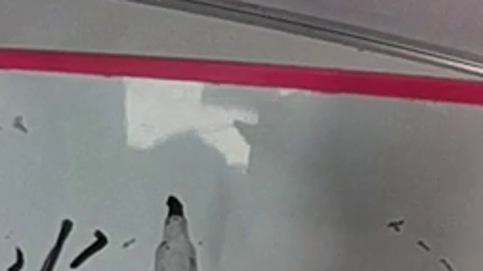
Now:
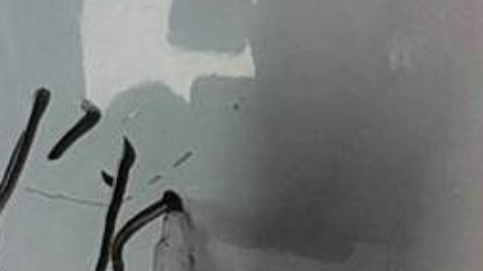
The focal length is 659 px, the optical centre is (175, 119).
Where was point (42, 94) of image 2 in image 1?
[67, 223]
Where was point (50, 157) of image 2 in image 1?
[71, 266]
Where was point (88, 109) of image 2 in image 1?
[99, 236]
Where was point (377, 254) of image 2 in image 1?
out of view
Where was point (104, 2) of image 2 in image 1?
[112, 164]
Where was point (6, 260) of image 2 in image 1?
out of view
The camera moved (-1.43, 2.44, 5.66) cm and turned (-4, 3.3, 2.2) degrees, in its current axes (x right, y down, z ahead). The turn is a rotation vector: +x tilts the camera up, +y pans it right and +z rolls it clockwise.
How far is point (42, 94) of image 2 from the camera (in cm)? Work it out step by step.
In image 1: (67, 223)
Lens distortion: small
With the camera's turn undone = (67, 223) rotated by (4, -3.3, -2.2) degrees = (32, 182)
Shift in y = 182 - 94 = 88 px
Pixels from centre = 182 - 119 = 63 px
Depth = (focal length · move down - pixels from centre · move ahead) / shift = (659 · 2.44 - 63 · 5.66) / 88 = (1607.96 - 356.58) / 88 = 1251.38 / 88 = 14.2 cm
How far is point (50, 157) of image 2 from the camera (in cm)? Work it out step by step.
In image 1: (71, 266)
Lens distortion: small
With the camera's turn undone = (71, 266) rotated by (4, -3.3, -2.2) degrees = (38, 224)
Shift in y = 224 - 157 = 67 px
Pixels from centre = 224 - 119 = 105 px
Depth = (focal length · move down - pixels from centre · move ahead) / shift = (659 · 2.44 - 105 · 5.66) / 67 = (1607.96 - 594.3) / 67 = 1013.66 / 67 = 15.1 cm
